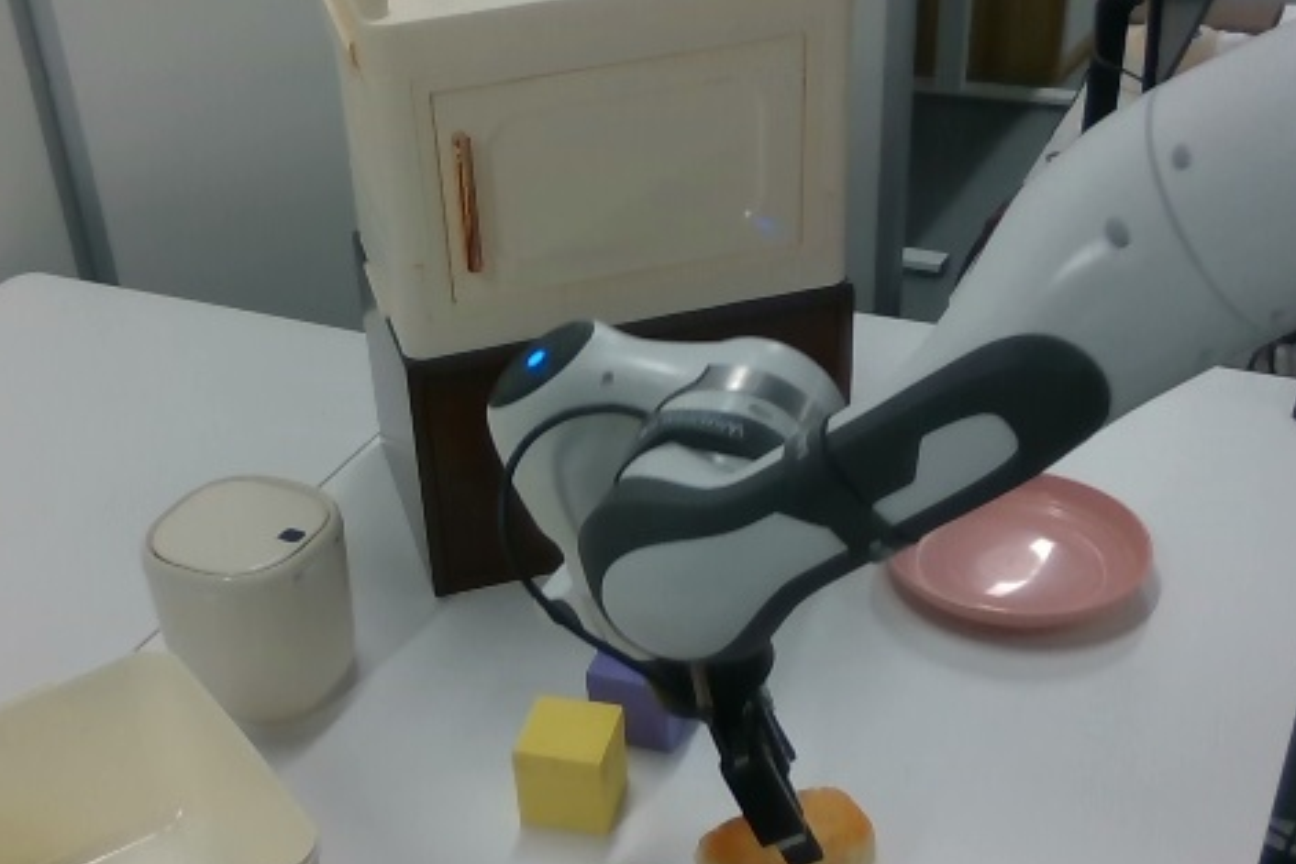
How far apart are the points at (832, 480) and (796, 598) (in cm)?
6.9
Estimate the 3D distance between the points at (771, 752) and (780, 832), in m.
0.051
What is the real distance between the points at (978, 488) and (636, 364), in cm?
20.5
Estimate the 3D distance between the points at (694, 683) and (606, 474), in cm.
14.7
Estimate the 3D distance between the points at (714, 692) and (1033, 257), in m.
0.349
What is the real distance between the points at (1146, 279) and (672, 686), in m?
0.380
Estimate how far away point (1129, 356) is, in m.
0.652
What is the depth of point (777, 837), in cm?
93.4
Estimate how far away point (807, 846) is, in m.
0.960
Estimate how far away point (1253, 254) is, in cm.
61.5
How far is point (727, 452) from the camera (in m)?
0.772
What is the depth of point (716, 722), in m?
0.938
